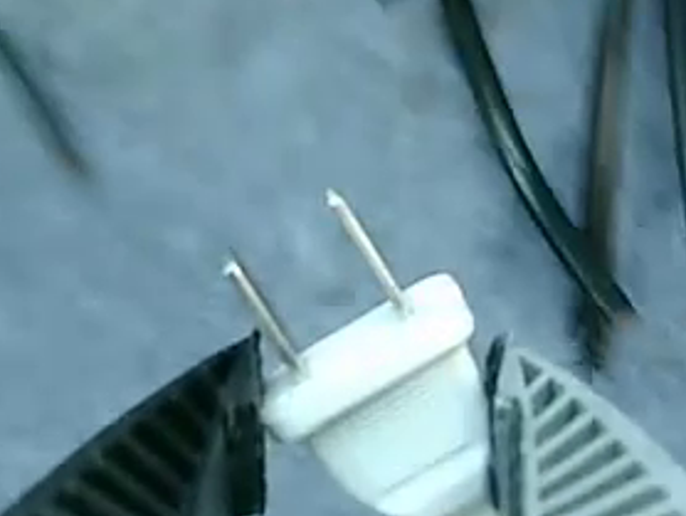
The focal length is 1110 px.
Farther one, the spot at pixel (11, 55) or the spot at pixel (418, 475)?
spot at pixel (11, 55)
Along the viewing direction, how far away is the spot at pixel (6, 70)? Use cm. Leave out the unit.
20.7
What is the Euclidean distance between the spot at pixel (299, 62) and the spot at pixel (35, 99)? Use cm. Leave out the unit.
5.1
